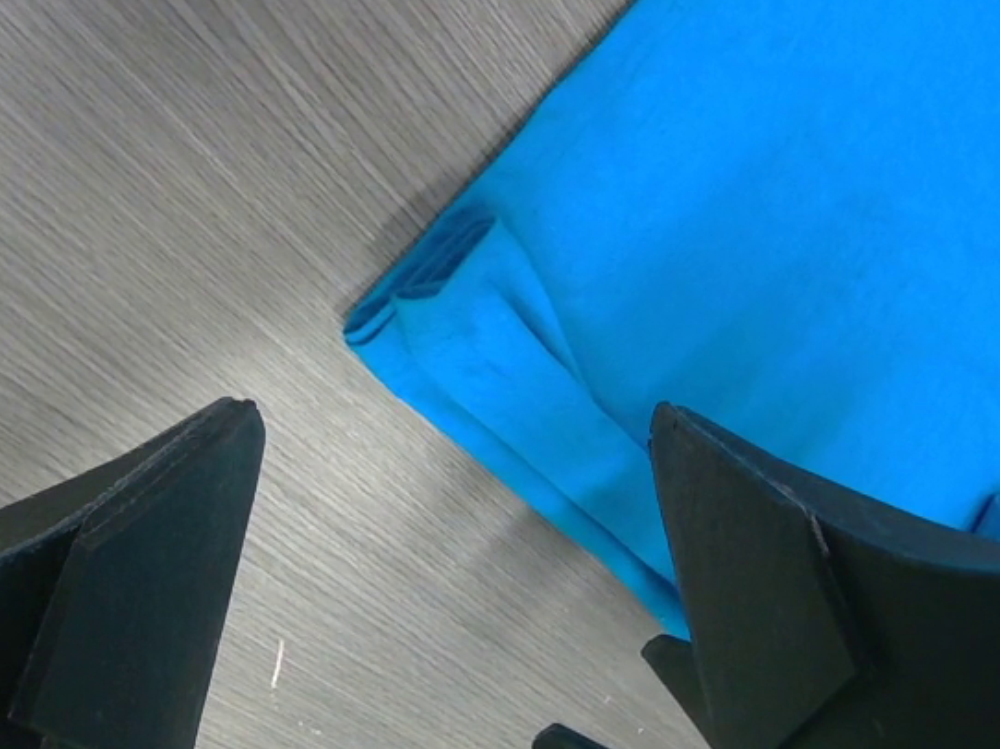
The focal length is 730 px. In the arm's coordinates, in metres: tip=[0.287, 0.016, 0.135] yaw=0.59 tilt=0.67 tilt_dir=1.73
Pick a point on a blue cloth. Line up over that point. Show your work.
Blue cloth: pixel (773, 218)
Spot straight below the gripper: (350, 291)
Error right in the image ≈ 0.178 m
Error up in the image ≈ 0.019 m
Image right, in the arm's axes = (cos(yaw), sin(yaw)) = (cos(0.59), sin(0.59)) = (0.831, 0.556)
Image up, in the arm's axes = (-sin(yaw), cos(yaw)) = (-0.556, 0.831)
Move = error right × image right + error up × image up = 0.178 × (0.831, 0.556) + 0.019 × (-0.556, 0.831) = (0.137, 0.115) m
New position = tip + move = (0.287, 0.016) + (0.137, 0.115) = (0.424, 0.131) m
Distance to move = √(0.137² + 0.115²) = 0.179 m
Lined up before moving (within 0.02 m)? 0.179 ≥ 0.02, so no
